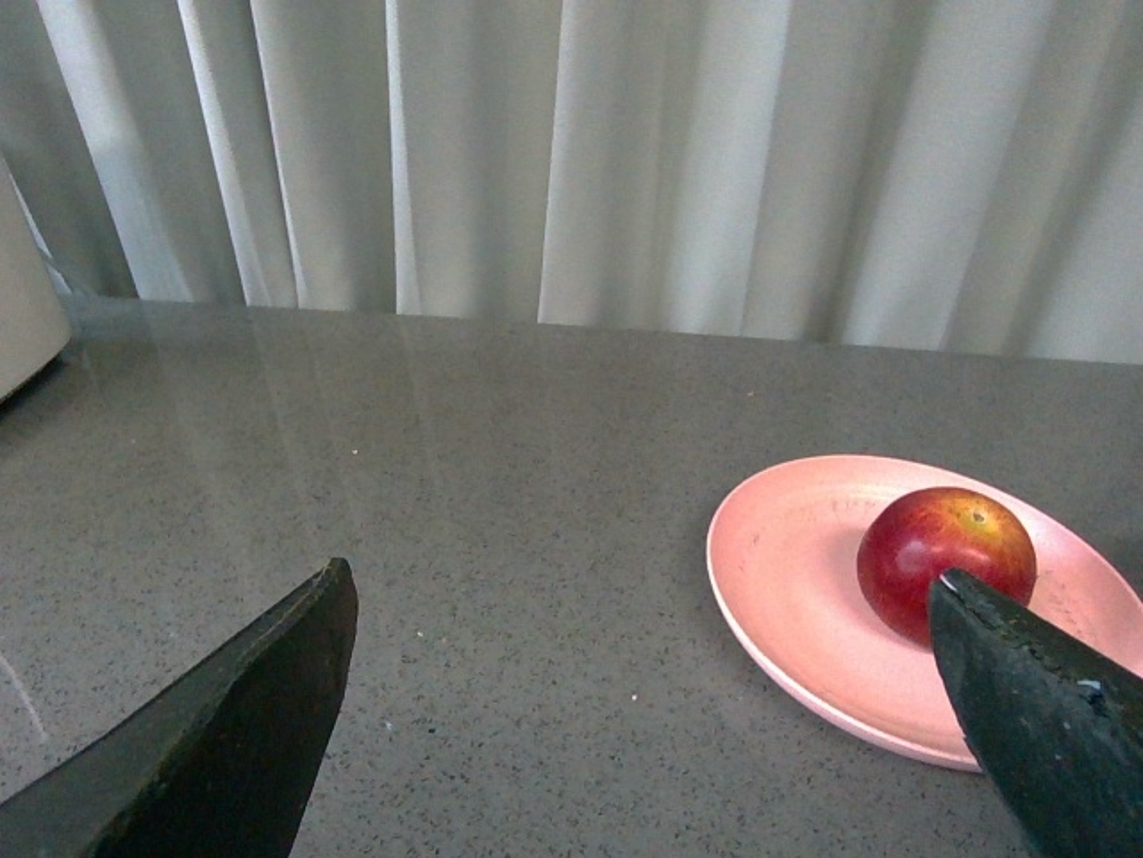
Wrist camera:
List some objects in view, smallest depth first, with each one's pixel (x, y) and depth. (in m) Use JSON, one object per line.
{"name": "red apple", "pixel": [924, 533], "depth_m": 0.350}
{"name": "pink plate", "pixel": [783, 544], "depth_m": 0.444}
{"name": "white curtain", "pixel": [924, 174], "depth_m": 0.613}

